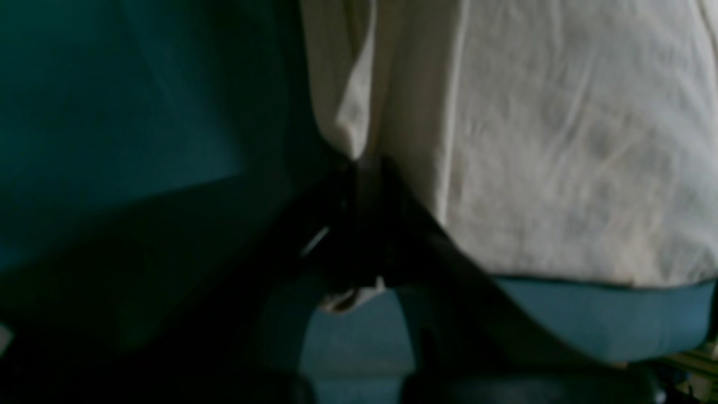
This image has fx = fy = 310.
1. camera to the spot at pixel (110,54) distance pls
about 3.6 in
